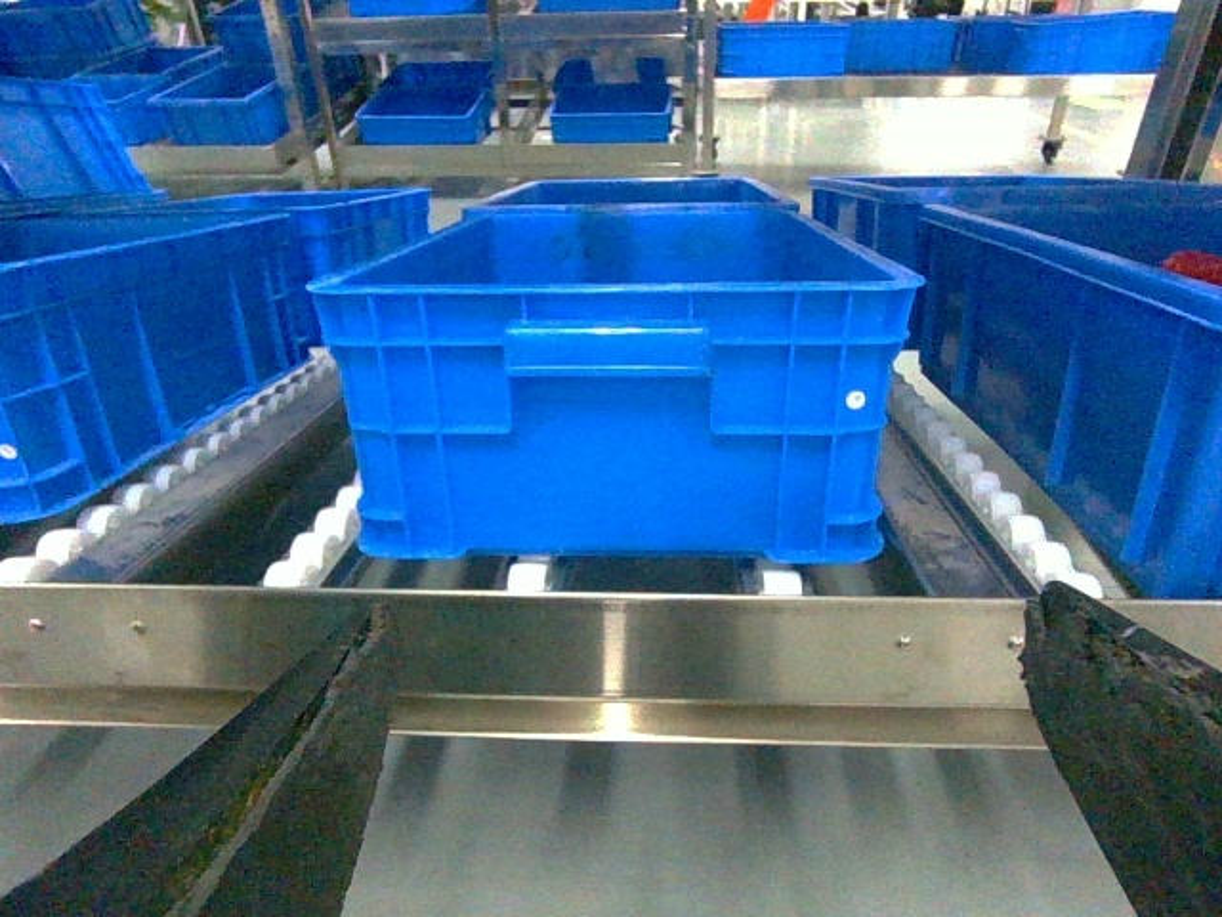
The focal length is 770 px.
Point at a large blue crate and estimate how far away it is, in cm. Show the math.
Position in the image: (583, 381)
Opposite edges: (341, 378), (889, 384)
Size in the image = sqrt((889 - 341)^2 + (384 - 378)^2) = 548 px
Real size: about 29.1 cm
Depth = focal length * real size / size in the image = 770 * 29.1 / 548 = 40.9 cm
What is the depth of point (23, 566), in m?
0.470
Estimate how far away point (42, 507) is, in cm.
49.8
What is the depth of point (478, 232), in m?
0.732
